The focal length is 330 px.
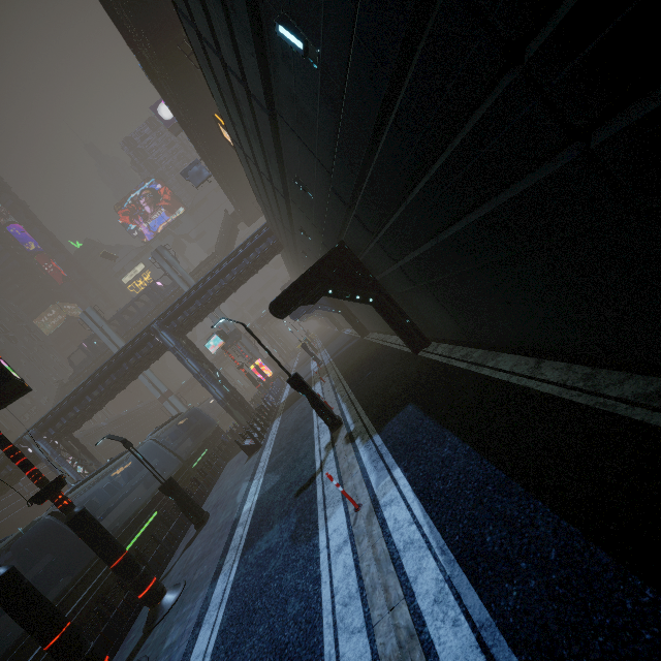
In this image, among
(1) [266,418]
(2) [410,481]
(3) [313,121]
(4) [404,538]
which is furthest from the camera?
(1) [266,418]

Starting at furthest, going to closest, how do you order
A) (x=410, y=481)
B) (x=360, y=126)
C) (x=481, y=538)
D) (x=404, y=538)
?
(x=410, y=481) > (x=360, y=126) > (x=404, y=538) > (x=481, y=538)

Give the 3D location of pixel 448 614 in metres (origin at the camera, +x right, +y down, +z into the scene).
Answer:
(1.34, 3.22, 3.75)

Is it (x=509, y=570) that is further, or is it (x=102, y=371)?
(x=102, y=371)

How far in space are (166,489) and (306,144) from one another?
14.4 meters

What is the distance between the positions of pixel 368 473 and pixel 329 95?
7.89 m

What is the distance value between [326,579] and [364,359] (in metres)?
12.8

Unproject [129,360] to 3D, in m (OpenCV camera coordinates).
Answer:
(-16.80, 2.55, 27.64)

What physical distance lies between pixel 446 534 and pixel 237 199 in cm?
4937

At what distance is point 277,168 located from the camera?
11984mm

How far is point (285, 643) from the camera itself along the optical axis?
5.19m

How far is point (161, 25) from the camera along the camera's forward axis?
66.7ft

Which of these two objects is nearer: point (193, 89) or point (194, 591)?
point (194, 591)

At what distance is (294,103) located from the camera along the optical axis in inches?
295

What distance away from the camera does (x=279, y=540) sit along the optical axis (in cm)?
812

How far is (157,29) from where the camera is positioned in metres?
20.4

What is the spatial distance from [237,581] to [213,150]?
36954mm

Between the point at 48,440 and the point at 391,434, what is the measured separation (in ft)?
112

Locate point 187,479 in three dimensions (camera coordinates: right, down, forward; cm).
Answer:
(-891, 930, 2059)

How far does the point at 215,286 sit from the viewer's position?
27.9 meters

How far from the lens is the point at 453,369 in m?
8.90

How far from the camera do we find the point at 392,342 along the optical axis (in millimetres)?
16516

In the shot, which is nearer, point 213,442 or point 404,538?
point 404,538
